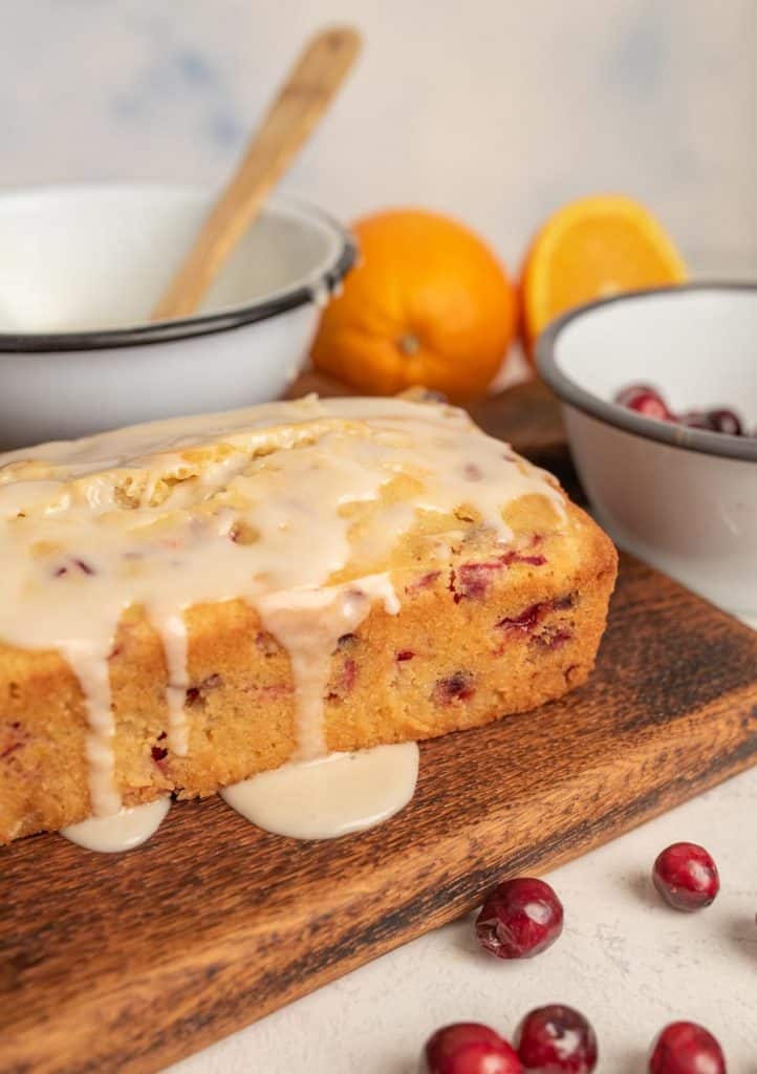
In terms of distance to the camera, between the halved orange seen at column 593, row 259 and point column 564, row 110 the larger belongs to point column 564, row 110.
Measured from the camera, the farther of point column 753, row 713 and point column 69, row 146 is point column 69, row 146.
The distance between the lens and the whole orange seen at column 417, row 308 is 25.6 in.
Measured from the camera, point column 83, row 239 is 25.1 in away.
